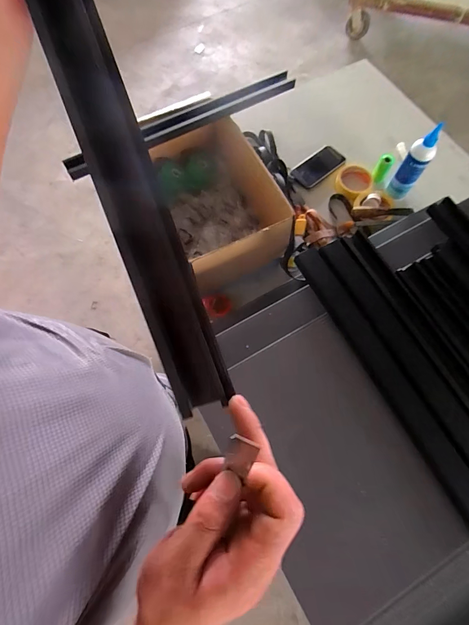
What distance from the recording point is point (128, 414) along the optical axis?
0.29m

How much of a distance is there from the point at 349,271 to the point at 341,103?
2.409ft

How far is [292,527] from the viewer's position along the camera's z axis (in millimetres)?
183

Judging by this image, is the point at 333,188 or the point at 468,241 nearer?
the point at 468,241

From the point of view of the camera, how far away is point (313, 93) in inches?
40.05

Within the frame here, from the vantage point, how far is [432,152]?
73.9cm

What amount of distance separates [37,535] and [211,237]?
2.204 ft

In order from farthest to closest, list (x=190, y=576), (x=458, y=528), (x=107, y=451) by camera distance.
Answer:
1. (x=458, y=528)
2. (x=107, y=451)
3. (x=190, y=576)

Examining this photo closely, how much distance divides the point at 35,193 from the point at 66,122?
43.7cm

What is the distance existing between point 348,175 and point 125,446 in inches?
34.19

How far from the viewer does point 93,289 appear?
1629mm

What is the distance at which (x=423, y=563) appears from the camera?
0.41 meters

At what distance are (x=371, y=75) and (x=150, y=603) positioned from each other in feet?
4.18

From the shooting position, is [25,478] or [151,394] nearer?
[25,478]

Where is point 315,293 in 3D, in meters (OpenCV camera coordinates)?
(0.136, -0.033, 0.547)

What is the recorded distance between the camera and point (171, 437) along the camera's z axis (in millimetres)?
352

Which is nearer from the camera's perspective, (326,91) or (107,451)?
(107,451)

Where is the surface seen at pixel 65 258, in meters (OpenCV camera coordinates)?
(-0.873, -0.278, 1.678)

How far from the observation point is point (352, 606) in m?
0.41

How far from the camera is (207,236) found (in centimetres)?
78.6

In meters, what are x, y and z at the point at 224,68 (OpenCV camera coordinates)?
(-0.069, -1.618, 2.155)

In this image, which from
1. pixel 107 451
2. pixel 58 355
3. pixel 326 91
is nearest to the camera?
pixel 107 451

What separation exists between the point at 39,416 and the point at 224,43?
2589 millimetres
